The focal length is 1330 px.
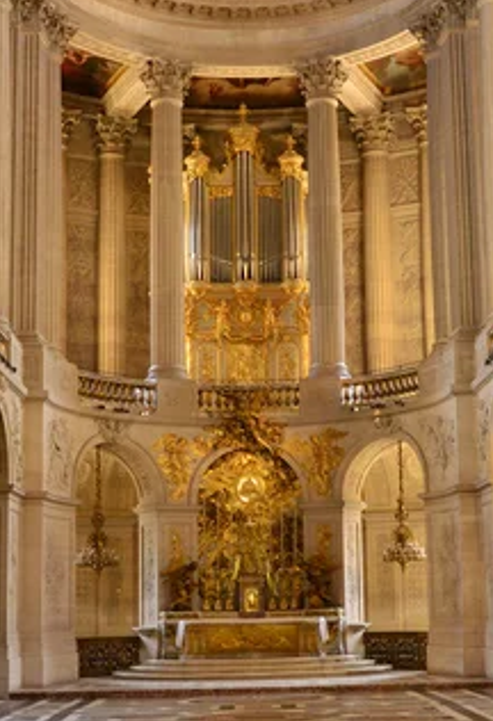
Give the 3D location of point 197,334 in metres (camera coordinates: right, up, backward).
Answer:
(-1.18, 0.63, -32.15)

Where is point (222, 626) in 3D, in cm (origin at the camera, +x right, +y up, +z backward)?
(-47, -524, -2612)

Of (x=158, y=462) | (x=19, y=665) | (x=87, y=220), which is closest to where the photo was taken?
(x=19, y=665)

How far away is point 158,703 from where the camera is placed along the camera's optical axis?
20.3 m

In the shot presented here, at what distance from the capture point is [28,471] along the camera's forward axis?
2483 centimetres

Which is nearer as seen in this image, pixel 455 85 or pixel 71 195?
pixel 455 85

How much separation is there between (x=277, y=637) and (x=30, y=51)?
12624 mm

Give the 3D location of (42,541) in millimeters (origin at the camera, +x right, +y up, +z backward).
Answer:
(-3755, -3339, -24528)

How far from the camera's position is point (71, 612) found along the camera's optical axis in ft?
86.6

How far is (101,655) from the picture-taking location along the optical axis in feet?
93.4

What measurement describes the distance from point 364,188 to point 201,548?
10.2 meters

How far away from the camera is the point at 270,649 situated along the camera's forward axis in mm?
26331

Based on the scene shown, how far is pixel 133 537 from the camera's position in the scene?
3168 cm

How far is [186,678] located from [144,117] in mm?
15906

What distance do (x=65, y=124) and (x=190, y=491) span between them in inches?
412

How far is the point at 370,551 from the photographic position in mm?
31062

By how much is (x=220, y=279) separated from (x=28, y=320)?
770 centimetres

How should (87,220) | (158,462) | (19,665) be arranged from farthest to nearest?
1. (87,220)
2. (158,462)
3. (19,665)

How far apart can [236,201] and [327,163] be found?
131 inches

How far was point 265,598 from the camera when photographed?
28.9m

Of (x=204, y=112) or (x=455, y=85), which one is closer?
(x=455, y=85)

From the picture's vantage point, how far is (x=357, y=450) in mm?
28536

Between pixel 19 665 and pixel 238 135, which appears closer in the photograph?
pixel 19 665
